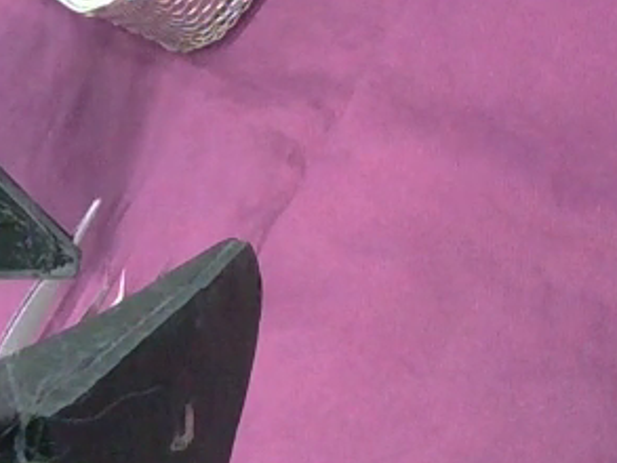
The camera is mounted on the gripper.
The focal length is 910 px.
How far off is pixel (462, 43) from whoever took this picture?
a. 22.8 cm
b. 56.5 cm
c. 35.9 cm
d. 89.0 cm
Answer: c. 35.9 cm
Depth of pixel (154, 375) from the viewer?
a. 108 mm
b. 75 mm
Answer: a. 108 mm
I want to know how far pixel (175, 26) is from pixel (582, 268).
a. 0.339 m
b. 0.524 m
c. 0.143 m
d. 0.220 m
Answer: d. 0.220 m
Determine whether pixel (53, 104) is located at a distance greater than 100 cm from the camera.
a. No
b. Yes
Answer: a. No
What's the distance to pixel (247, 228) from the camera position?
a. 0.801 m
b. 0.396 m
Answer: b. 0.396 m
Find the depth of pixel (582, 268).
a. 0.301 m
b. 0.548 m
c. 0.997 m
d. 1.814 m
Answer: a. 0.301 m
